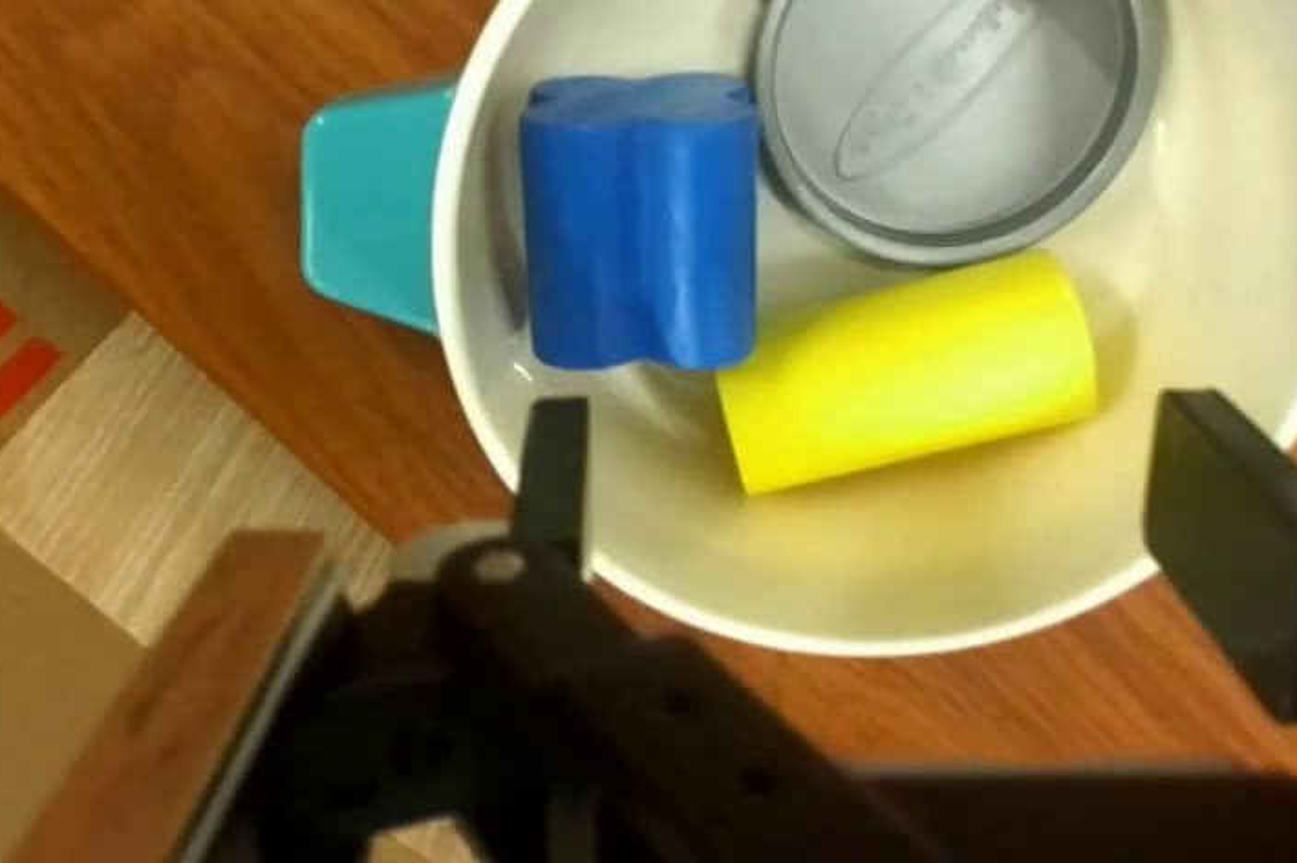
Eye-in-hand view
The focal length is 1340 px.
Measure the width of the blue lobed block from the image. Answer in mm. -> about 36 millimetres
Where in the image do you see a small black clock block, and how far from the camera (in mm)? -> not visible
